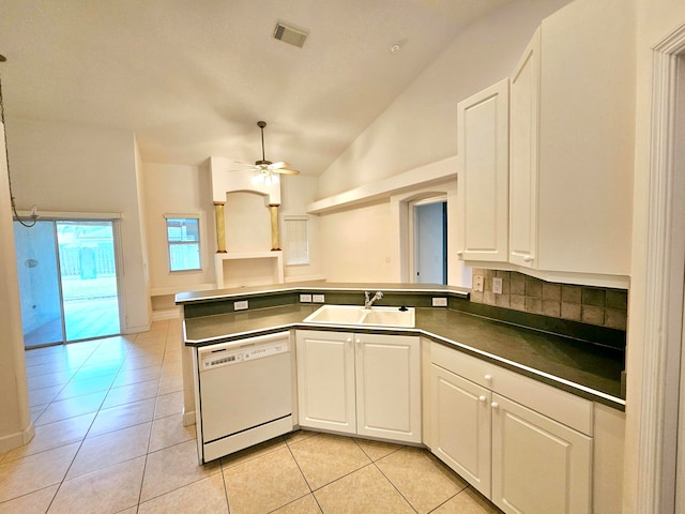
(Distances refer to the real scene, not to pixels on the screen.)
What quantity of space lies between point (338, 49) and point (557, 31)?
297 centimetres

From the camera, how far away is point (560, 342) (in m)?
1.58

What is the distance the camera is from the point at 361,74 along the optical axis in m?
3.98

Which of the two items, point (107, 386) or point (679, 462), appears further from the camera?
point (107, 386)

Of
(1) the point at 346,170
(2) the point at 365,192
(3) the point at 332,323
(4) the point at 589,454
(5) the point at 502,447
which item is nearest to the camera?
(4) the point at 589,454

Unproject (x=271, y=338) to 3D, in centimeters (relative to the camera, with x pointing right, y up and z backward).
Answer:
(-50, -57, -197)

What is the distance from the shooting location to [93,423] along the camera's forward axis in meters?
2.40

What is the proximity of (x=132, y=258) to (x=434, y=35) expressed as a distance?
5.60m

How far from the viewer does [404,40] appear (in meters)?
3.50

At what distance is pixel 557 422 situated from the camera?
118cm

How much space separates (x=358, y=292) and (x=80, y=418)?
2.68 m

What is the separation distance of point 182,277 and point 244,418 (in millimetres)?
4850

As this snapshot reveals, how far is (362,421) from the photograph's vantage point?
199 cm

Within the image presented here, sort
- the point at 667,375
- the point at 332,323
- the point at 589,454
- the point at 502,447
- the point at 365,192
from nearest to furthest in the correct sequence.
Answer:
the point at 667,375, the point at 589,454, the point at 502,447, the point at 332,323, the point at 365,192

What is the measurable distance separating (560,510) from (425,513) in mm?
652

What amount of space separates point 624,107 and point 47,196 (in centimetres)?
632

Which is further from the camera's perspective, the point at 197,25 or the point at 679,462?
the point at 197,25

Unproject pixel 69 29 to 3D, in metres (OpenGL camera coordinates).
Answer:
(-2.78, 2.31, -2.86)

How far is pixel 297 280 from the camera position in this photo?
7.14m

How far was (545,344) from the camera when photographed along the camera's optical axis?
1562 millimetres

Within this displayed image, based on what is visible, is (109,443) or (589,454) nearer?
(589,454)

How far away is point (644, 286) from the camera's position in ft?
3.02

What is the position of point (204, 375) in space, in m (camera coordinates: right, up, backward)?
(-0.87, -0.75, -1.78)
